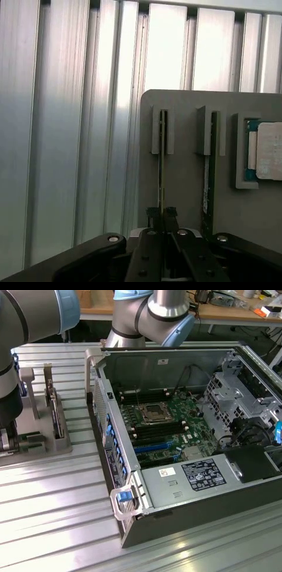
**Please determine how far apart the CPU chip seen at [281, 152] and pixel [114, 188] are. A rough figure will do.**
It's about 132 millimetres.

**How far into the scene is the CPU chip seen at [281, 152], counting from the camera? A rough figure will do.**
Roughly 168 millimetres.

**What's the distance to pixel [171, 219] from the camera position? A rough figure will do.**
I'd estimate 129 millimetres.

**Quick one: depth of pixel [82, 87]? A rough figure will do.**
191 millimetres, roughly.

